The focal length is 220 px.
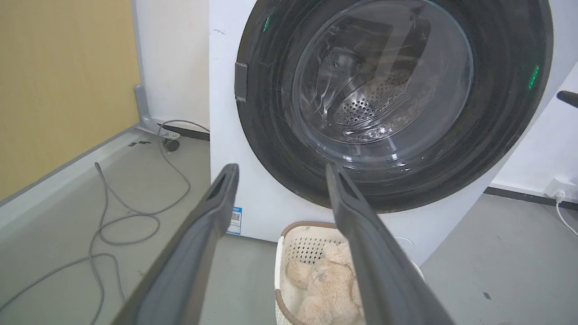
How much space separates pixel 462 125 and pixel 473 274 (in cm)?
57.5

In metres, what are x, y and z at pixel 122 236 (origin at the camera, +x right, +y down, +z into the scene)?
(-0.467, 0.223, 0.614)

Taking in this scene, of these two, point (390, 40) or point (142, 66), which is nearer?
point (390, 40)

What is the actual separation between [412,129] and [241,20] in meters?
0.390

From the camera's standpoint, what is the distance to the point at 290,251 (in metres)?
0.567

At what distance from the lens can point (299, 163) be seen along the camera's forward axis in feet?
1.484

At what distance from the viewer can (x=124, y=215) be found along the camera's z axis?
0.677m

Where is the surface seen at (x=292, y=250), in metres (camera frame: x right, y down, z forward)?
(0.015, 0.238, 0.570)

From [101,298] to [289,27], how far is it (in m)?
0.683

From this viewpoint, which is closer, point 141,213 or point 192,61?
point 141,213

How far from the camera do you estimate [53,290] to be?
470 mm

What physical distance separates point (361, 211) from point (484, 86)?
0.439 m

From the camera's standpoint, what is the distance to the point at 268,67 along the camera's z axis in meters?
0.364

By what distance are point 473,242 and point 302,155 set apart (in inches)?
31.53

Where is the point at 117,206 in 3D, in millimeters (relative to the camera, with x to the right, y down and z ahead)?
(-548, 155, 702)

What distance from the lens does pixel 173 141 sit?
39.14 inches

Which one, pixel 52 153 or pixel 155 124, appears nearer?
pixel 52 153

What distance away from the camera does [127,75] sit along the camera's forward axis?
875 millimetres

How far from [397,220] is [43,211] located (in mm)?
1020

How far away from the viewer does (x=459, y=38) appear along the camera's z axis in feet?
1.119

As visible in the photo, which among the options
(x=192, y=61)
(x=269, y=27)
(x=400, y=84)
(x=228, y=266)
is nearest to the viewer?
(x=269, y=27)

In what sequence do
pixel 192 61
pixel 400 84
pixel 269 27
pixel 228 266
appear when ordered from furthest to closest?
pixel 192 61 → pixel 228 266 → pixel 400 84 → pixel 269 27

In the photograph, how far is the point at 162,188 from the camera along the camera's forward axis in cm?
79.6
